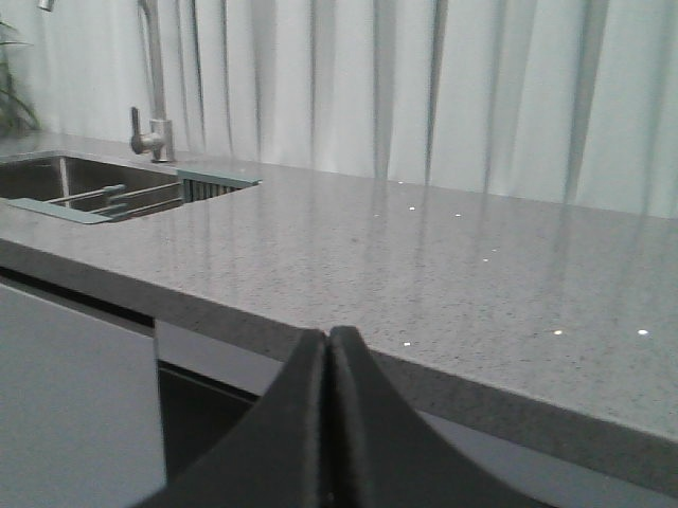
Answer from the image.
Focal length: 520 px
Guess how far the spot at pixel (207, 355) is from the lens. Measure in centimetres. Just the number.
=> 54.8
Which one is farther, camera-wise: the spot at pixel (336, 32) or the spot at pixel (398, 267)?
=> spot at pixel (336, 32)
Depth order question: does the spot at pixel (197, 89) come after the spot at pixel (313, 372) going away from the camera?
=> yep
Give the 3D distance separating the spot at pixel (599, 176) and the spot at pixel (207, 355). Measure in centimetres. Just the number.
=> 71.7
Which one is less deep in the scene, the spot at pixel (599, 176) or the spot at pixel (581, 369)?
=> spot at pixel (581, 369)
